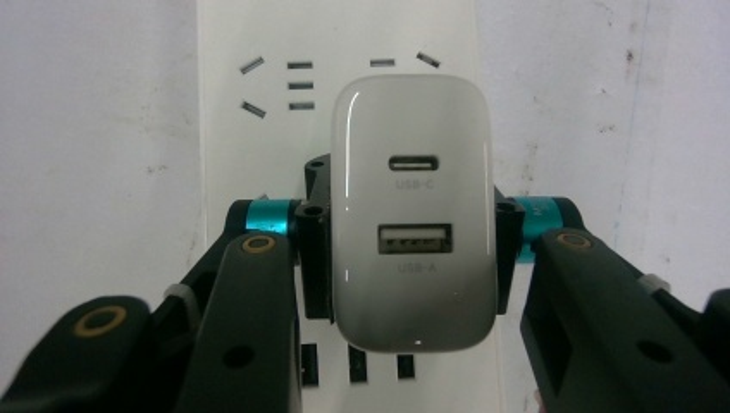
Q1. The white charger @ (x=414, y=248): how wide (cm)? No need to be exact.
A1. 3 cm

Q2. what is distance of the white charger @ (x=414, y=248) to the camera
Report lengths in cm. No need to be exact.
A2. 8 cm

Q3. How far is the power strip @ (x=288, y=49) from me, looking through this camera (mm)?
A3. 113 mm

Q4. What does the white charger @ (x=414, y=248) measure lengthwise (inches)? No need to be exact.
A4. 2 in

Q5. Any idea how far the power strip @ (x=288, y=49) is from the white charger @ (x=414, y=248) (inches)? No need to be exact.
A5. 3 in

